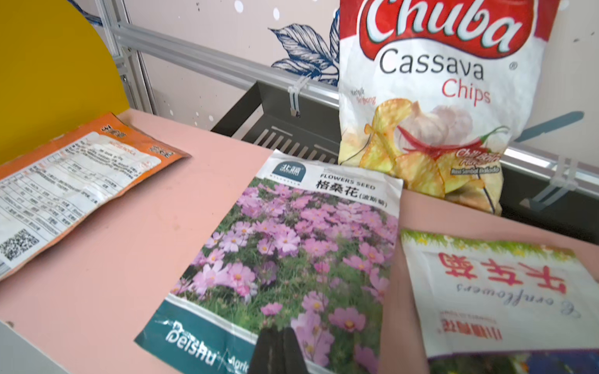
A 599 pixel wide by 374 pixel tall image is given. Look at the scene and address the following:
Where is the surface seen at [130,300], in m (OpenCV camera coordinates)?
(-0.094, 0.059, 0.135)

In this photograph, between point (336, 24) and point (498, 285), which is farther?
point (336, 24)

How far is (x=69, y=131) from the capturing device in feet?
0.719

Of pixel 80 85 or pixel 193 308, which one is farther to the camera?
pixel 80 85

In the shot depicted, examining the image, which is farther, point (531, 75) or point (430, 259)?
point (531, 75)

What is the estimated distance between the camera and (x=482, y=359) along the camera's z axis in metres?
0.131

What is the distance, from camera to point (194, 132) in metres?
0.264

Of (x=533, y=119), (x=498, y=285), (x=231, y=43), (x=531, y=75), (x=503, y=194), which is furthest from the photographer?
(x=231, y=43)

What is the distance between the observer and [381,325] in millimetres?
141

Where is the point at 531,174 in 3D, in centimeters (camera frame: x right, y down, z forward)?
(20.4, -1.0, 25.3)

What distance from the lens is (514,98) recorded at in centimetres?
23.3

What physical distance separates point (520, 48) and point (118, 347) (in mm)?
334

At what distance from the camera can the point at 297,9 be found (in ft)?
1.180

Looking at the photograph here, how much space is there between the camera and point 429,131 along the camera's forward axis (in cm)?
22.4

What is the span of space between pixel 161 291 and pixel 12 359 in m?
0.578

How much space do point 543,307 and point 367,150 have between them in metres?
0.163

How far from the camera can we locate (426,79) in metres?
0.224

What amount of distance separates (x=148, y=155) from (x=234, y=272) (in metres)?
0.139

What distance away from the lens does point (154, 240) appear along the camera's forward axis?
0.164m

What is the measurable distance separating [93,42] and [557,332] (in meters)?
0.394

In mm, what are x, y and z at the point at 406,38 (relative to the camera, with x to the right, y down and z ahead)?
(85, -112, 223)

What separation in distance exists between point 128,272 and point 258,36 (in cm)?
37.7

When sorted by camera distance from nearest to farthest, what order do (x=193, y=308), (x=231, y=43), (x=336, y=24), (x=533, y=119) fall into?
1. (x=193, y=308)
2. (x=533, y=119)
3. (x=336, y=24)
4. (x=231, y=43)
